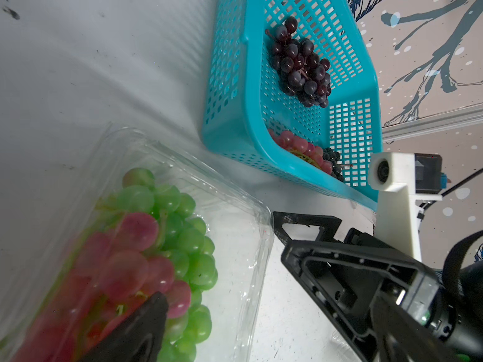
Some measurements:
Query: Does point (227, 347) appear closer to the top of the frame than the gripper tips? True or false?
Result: False
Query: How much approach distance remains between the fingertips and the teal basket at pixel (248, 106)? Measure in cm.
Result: 5.9
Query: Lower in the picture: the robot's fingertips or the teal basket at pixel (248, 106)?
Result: The robot's fingertips
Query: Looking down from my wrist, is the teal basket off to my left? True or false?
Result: True
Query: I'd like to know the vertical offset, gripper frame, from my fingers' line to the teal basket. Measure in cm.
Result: 7.1 up
